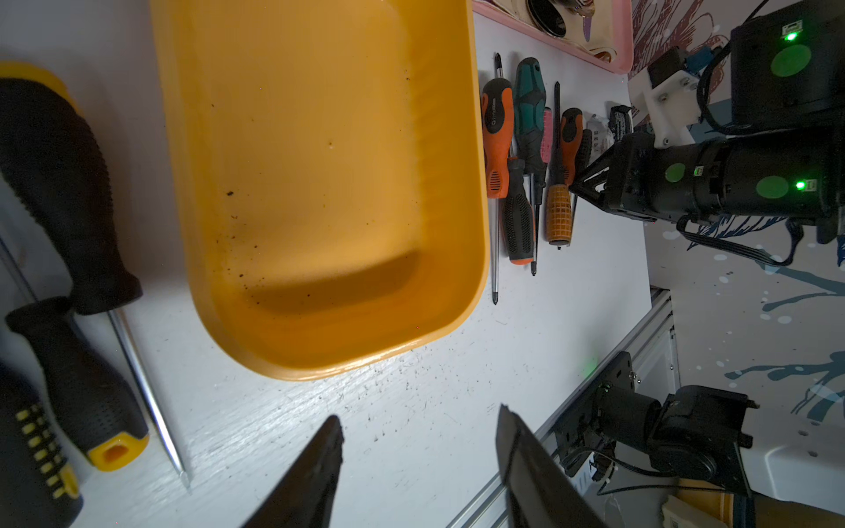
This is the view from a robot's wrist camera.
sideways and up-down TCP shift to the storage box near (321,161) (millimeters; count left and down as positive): 66, -53
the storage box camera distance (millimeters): 197
